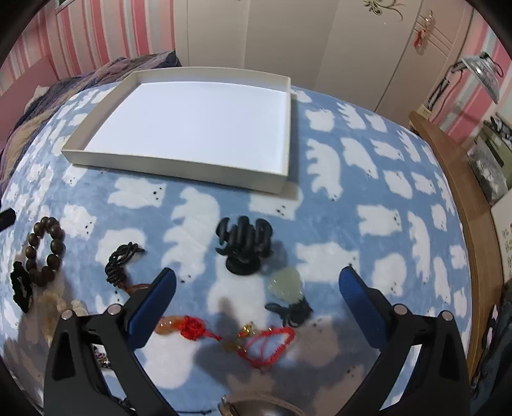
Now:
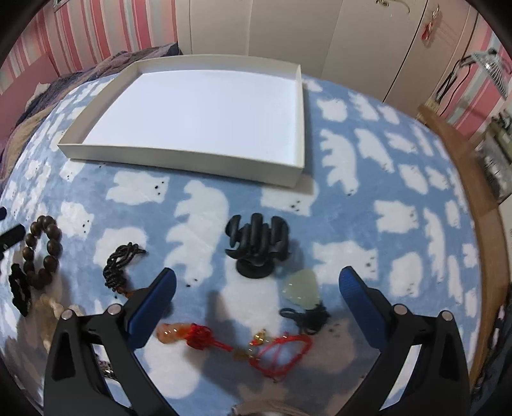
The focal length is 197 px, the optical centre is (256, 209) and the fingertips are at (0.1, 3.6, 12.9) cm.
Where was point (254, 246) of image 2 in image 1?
[241, 246]
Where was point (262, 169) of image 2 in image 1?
[250, 177]
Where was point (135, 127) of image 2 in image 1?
[135, 136]
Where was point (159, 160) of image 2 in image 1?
[157, 168]
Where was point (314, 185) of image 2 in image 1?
[299, 191]
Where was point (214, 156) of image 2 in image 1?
[208, 165]
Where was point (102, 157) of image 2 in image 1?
[104, 164]
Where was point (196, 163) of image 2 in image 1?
[191, 171]
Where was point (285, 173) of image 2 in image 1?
[272, 181]
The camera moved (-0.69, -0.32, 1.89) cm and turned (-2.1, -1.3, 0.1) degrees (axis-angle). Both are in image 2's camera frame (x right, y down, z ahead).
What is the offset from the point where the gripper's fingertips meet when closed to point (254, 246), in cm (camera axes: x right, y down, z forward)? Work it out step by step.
Match in image 1: (241, 246)
Lens distortion: small
Without the rotation = (241, 246) rotated by (2.1, 1.3, -0.1) degrees = (246, 239)
Disparity in x = 246 - 254 = -8 px, too small to triangulate
Depth by eye ≈ 12.5 cm
Right of the camera = (x - centre x) · depth / focal length = (254 - 256) · 12.5 / 197 = -0.1 cm
Down from the camera = (y - centre y) · depth / focal length = (246 - 209) · 12.5 / 197 = 2.3 cm
Offset = (right, down, depth) - fingertips = (-0.1, 2.3, 12.5) - (0.1, 3.6, 12.9) = (-0.2, -1.3, -0.4) cm
Between the fingers? maybe
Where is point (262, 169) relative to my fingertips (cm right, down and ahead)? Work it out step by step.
Match in image 1: (250, 177)
Lens distortion: small
Without the rotation = (250, 177) rotated by (2.1, 1.3, -0.1) degrees = (254, 170)
Disparity in x = 254 - 262 = -8 px, too small to triangulate
Depth by eye ≈ 17.6 cm
Right of the camera = (x - centre x) · depth / focal length = (262 - 256) · 17.6 / 197 = 0.5 cm
Down from the camera = (y - centre y) · depth / focal length = (169 - 209) · 17.6 / 197 = -3.6 cm
Offset = (right, down, depth) - fingertips = (0.5, -3.6, 17.6) - (0.1, 3.6, 12.9) = (0.4, -7.2, 4.7) cm
Between the fingers? no
